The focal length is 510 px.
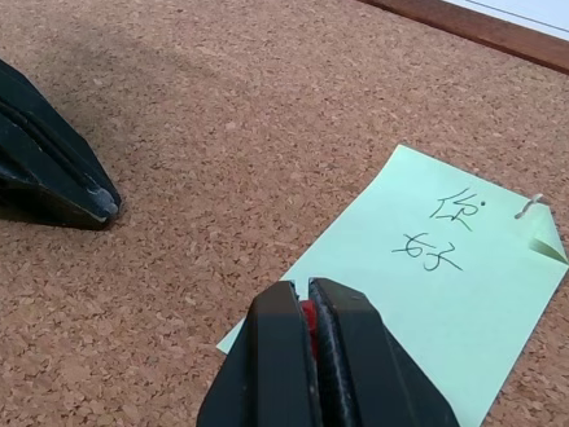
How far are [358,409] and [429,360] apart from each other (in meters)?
0.05

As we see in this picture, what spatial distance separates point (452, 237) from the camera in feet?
0.42

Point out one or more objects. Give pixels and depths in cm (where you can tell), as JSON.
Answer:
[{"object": "green note", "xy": [428, 291], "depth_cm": 11.5}, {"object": "red pushpin", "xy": [310, 316]}]

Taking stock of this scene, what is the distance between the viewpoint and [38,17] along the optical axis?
0.663 feet

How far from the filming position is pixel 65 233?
0.12 m

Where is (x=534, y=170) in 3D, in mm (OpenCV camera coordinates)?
(69, -12, 146)

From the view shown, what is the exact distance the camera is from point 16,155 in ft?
0.37

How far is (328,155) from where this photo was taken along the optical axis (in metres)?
0.15

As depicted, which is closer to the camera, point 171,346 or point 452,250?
point 171,346

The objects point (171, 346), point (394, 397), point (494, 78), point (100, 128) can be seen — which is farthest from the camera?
point (494, 78)

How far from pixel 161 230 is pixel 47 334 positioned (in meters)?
0.04

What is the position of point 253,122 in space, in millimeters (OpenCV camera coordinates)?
(-10, -28, 158)

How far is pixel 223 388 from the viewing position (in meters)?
0.07

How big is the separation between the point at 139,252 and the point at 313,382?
0.07m

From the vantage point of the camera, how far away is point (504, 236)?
5.02 inches

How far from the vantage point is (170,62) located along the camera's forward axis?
0.591 feet

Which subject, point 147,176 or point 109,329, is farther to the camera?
point 147,176

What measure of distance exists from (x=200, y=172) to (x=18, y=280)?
54 millimetres
